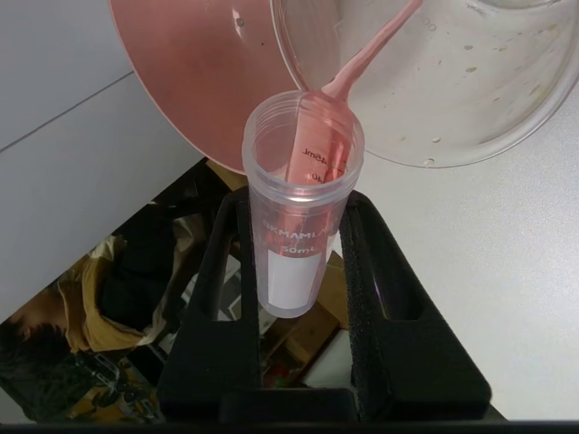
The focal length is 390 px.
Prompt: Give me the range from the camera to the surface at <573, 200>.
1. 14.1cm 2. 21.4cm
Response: 2.

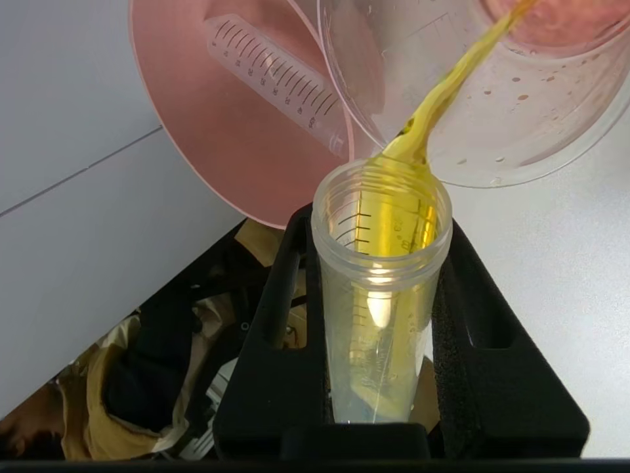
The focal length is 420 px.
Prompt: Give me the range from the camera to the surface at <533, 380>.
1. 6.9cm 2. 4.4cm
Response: 1.

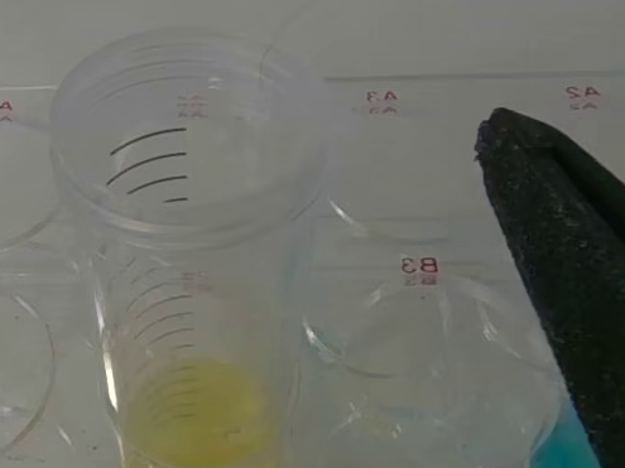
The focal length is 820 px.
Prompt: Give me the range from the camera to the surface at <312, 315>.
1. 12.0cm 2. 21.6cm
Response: 2.

